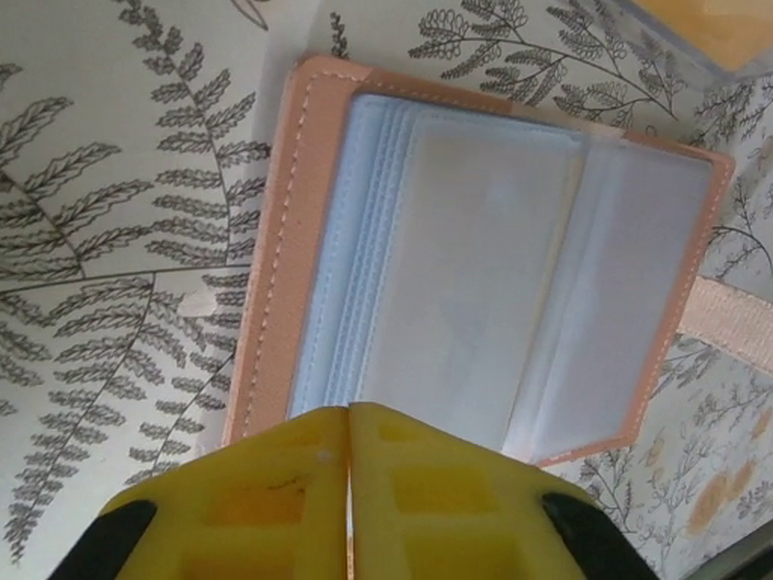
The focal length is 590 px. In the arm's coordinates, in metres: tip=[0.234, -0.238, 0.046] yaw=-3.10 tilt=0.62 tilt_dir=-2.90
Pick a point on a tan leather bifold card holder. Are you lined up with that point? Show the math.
Tan leather bifold card holder: at (476, 262)
Going straight down, the gripper lands at: (274, 364)
Error right in the picture: about 0.047 m
Error up in the picture: about 0.012 m
Picture right, in the arm's axes = (cos(yaw), sin(yaw)) = (cos(-3.10), sin(-3.10)) = (-0.999, -0.042)
Picture up, in the arm's axes = (-sin(yaw), cos(yaw)) = (0.042, -0.999)
Move = error right * picture right + error up * picture up = 0.047 * (-0.999, -0.042) + 0.012 * (0.042, -0.999) = (-0.046, -0.014) m
Target = tip + move = (0.234, -0.238) + (-0.046, -0.014) = (0.188, -0.252) m
Distance to move = sqrt((-0.046)^2 + (-0.014)^2) = 0.048 m
Lined up (within 0.02 m)? 0.048 >= 0.02, so no
